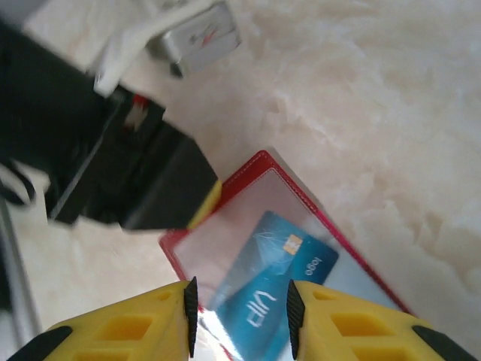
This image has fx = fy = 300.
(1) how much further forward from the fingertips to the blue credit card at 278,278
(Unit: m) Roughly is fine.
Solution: 0.07 metres
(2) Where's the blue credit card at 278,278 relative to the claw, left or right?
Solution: Right
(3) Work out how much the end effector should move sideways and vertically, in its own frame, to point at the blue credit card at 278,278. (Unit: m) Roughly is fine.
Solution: 0.02 metres to the right; 0.06 metres down
